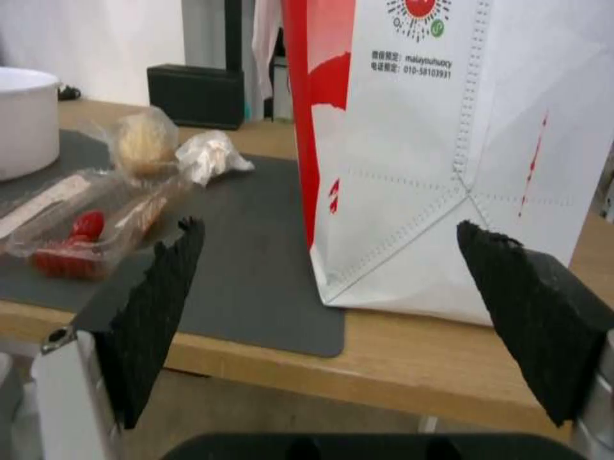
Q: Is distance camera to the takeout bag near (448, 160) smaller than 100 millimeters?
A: No.
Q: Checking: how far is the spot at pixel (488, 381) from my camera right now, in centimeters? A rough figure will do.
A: 25 centimeters.
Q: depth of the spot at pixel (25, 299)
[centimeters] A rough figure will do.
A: 26 centimeters.
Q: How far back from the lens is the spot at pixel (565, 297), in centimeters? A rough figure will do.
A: 8 centimeters.
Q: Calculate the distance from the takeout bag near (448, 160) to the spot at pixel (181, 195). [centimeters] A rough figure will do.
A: 35 centimeters.
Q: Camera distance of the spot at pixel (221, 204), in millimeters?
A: 429 millimeters.
